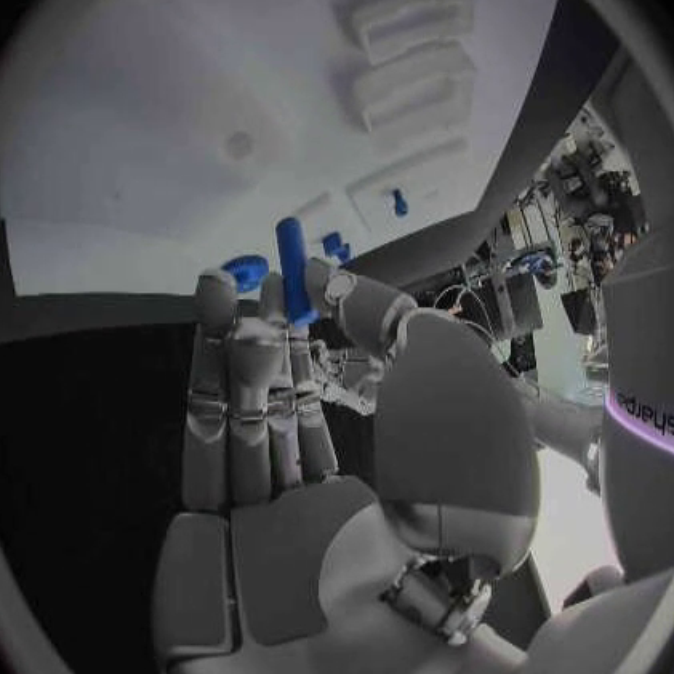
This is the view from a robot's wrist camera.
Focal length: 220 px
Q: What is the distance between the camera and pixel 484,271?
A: Depth: 1.069 metres.
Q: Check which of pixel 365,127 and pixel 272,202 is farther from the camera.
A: Pixel 272,202 is farther.
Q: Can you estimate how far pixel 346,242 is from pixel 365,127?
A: About 0.159 metres, straight-line.
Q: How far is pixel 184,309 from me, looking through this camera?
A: The depth is 0.288 metres.
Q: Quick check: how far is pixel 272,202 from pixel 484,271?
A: Just about 1.307 metres.
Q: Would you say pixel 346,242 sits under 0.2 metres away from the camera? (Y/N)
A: N
